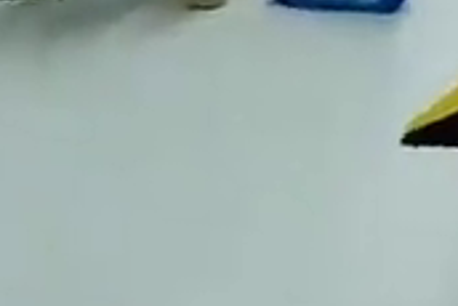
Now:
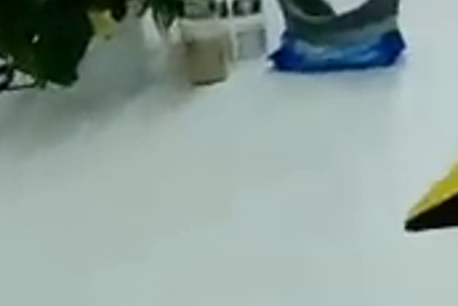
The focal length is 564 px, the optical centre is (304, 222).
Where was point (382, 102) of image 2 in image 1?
[381, 46]
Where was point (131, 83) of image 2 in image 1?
[127, 1]
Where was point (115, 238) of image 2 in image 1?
[89, 149]
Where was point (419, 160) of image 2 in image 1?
[414, 105]
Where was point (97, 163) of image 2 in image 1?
[80, 75]
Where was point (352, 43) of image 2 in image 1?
out of view
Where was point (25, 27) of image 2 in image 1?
out of view
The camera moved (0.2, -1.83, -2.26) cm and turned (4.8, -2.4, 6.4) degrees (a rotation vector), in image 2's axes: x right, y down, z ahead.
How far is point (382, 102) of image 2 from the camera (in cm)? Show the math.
Match in image 1: (381, 46)
Lens distortion: too large to triangulate
Estimated depth ≈ 63.3 cm
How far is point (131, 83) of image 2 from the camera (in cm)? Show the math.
Match in image 1: (127, 1)
Lens distortion: too large to triangulate
Estimated depth ≈ 76.7 cm
